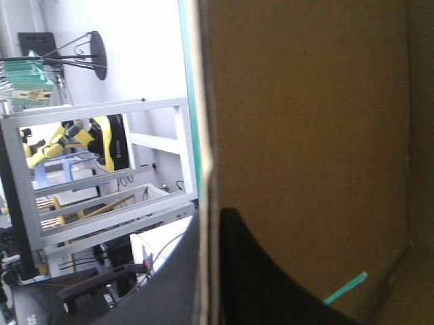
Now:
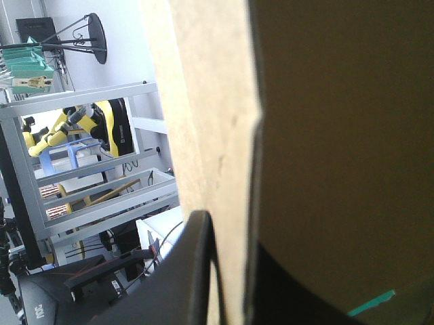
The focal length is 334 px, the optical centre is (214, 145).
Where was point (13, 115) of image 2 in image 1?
[15, 126]
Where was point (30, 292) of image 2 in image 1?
[23, 302]
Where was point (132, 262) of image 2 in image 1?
[126, 276]
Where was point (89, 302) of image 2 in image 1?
[82, 314]
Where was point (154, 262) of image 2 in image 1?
[147, 277]
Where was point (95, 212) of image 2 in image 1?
[89, 226]
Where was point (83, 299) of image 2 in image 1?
[76, 311]
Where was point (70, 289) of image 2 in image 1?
[64, 300]
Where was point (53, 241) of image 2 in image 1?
[47, 252]
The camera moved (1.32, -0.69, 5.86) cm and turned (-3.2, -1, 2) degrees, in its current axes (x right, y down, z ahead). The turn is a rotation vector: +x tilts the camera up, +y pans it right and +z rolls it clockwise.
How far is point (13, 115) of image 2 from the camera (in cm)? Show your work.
Same point in image 1: (15, 126)
Lens distortion: small
With the camera's turn undone = (15, 126) rotated by (3.2, 1, -2) degrees = (21, 114)
Disparity in x = 21 − 13 = 8 px, too small to triangulate
Depth by eye ≈ 172.7 cm
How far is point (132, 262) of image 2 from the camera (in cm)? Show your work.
Same point in image 1: (126, 276)
Lens distortion: small
With the camera's turn undone = (126, 276) rotated by (3.2, 1, -2) degrees = (138, 257)
Disparity in x = 138 − 132 = 6 px, too small to triangulate
Depth by eye ≈ 155.4 cm
